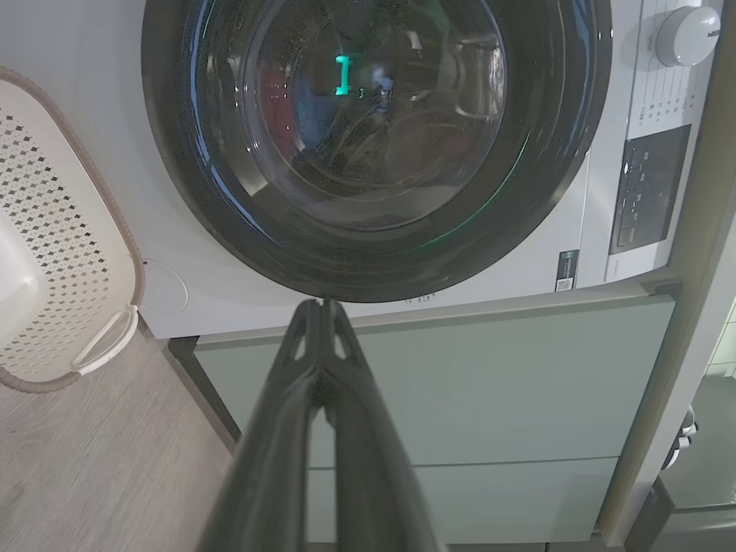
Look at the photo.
Please report the distance between the lens and the basket located at [33, 229]. Report lengths in metres. No need to be exact.
=> 0.44
Pixel [492, 261] or the door located at [555, 152], farther from camera?
=> pixel [492, 261]
Hey, which is nearer the camera, pixel [576, 509] or pixel [714, 267]?
=> pixel [714, 267]
Need depth of pixel [70, 232] from the camera. Report lengths in metres. No need to be exact.
=> 0.45
From the camera, how far is pixel [170, 57] in metres? No need to be exact.
=> 0.37
